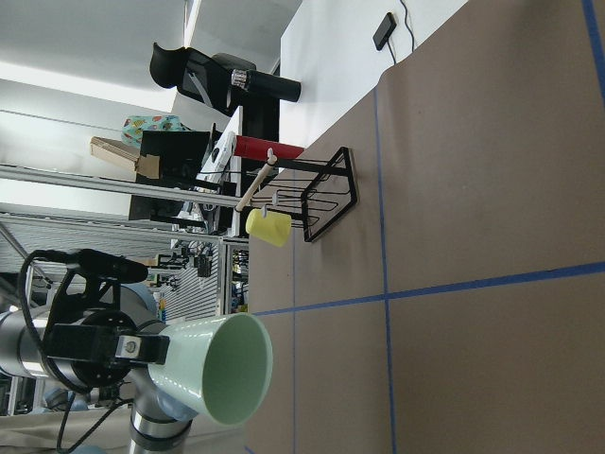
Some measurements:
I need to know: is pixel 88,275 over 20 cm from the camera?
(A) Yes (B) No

A

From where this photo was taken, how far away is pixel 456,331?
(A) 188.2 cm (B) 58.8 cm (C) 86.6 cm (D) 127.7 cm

B

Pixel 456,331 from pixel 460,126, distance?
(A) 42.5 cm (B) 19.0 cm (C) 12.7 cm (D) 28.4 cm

D

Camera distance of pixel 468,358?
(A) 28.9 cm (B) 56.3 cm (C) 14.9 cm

B

